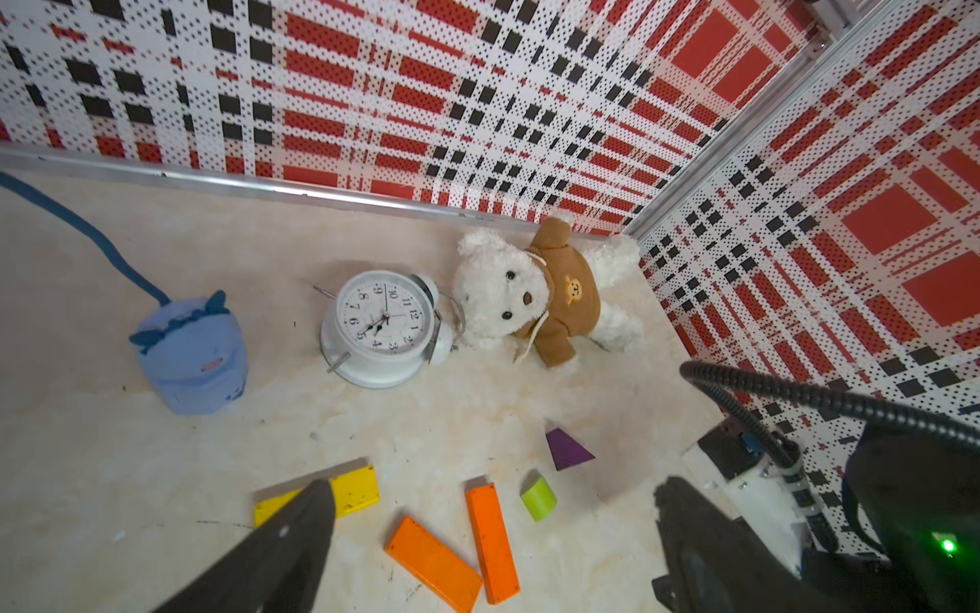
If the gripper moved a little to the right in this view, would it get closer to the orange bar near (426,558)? No.
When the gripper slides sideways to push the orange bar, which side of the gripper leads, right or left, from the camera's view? Left.
